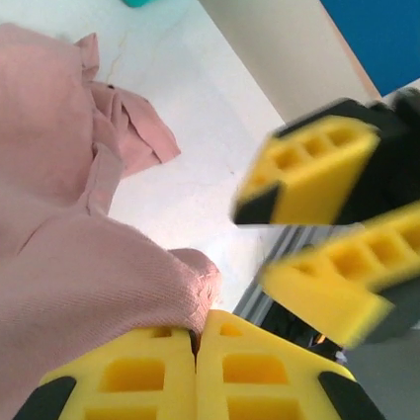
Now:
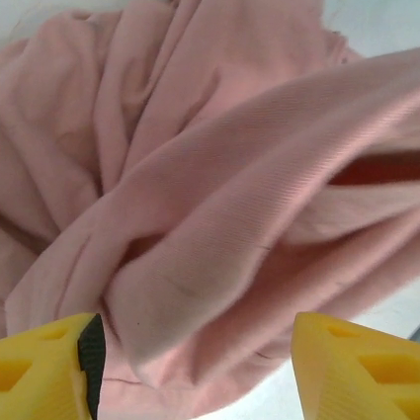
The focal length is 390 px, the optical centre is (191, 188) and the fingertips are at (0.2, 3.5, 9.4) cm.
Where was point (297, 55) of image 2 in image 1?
[68, 119]
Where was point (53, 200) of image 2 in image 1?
out of view
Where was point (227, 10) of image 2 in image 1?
out of view
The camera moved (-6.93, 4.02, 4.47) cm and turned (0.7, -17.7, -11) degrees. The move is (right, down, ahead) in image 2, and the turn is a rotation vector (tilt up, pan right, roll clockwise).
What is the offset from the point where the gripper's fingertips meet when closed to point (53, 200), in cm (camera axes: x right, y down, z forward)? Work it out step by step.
Same point in image 1: out of view, so can't triangulate
Depth by eye ≈ 20.8 cm
Right of the camera = (x − centre x) × depth / focal length = (53 − 191) × 20.8 / 390 = -7.4 cm
Down from the camera = (y − centre y) × depth / focal length = (200 − 188) × 20.8 / 390 = 0.6 cm
From the fingertips = (right, down, depth) − fingertips = (-7.4, 0.6, 20.8) − (0.2, 3.5, 9.4) = (-7.6, -2.9, 11.4) cm
Would closing now pinch that exact spot? no
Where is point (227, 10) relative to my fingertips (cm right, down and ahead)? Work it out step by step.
Same point in image 1: out of view, so can't triangulate
Depth by eye ≈ 27.8 cm
Right of the camera = (x − centre x) × depth / focal length = (227 − 191) × 27.8 / 390 = 2.6 cm
Down from the camera = (y − centre y) × depth / focal length = (10 − 188) × 27.8 / 390 = -12.7 cm
From the fingertips = (right, down, depth) − fingertips = (2.6, -12.7, 27.8) − (0.2, 3.5, 9.4) = (2.4, -16.2, 18.4) cm
Would closing now pinch that exact spot? no
